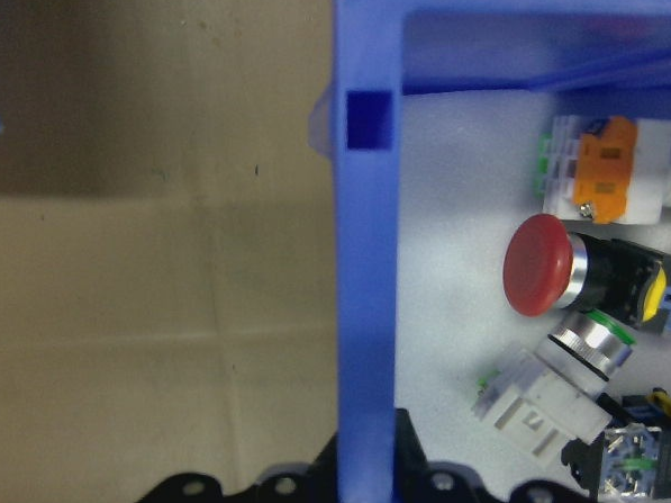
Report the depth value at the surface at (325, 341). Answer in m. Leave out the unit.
0.368
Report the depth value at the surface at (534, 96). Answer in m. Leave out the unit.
0.208
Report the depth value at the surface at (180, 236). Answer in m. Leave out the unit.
0.346
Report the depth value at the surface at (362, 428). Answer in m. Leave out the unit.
0.104
